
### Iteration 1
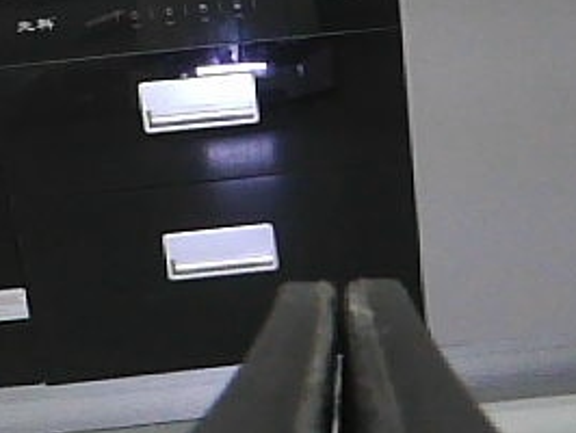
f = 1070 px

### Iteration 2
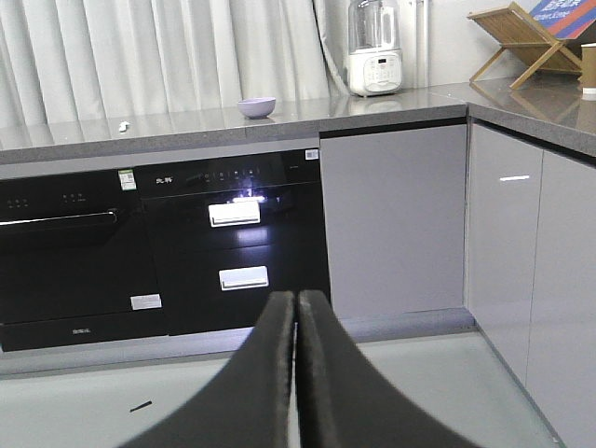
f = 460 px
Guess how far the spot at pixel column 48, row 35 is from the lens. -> 6.3 feet
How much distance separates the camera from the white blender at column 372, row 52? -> 5.8 feet
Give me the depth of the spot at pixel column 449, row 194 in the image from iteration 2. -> 4.9 feet
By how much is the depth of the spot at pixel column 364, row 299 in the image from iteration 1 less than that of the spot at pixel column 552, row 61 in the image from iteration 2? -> 4.9 feet
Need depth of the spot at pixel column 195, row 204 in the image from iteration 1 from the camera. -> 5.2 feet
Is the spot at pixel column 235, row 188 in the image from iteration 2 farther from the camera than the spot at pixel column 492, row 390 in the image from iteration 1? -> Nope
